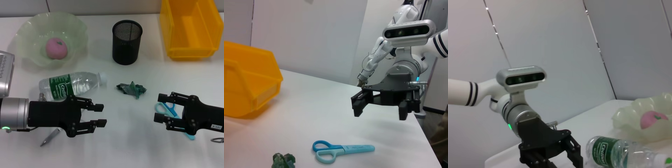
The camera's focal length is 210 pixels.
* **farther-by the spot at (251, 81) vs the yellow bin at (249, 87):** 12 centimetres
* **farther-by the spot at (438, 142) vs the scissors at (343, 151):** 110 centimetres
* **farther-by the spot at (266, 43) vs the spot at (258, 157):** 48 centimetres
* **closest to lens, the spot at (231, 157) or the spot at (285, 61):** the spot at (231, 157)
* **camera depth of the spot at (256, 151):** 35 centimetres
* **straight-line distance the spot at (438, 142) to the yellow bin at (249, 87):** 144 centimetres
